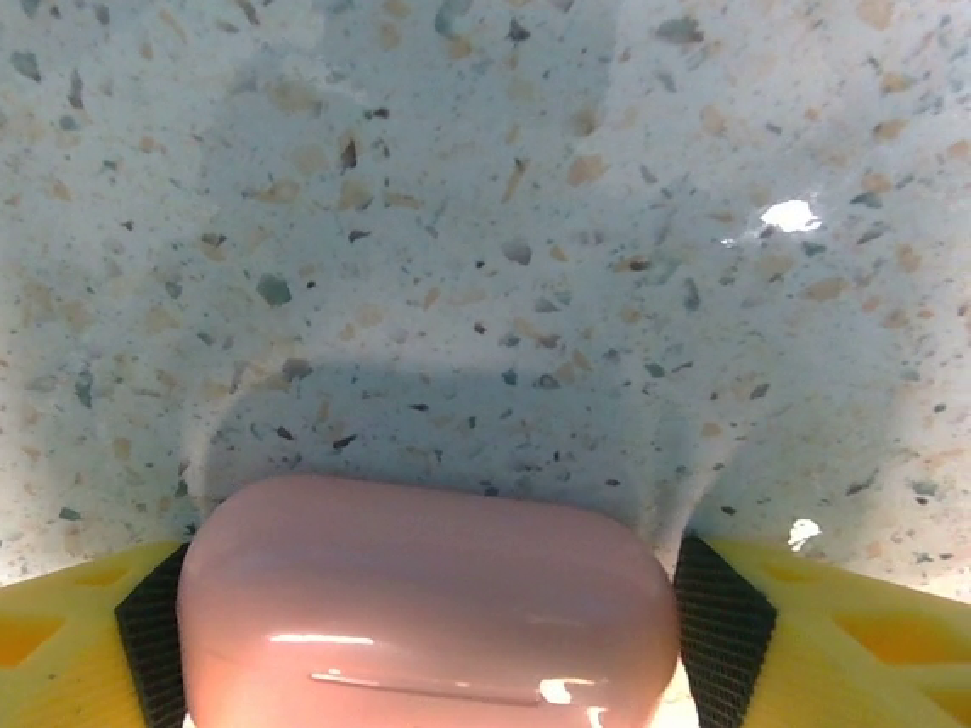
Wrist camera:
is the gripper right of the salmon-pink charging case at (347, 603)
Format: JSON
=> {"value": true}
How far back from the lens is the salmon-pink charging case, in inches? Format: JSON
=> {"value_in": 2.9}
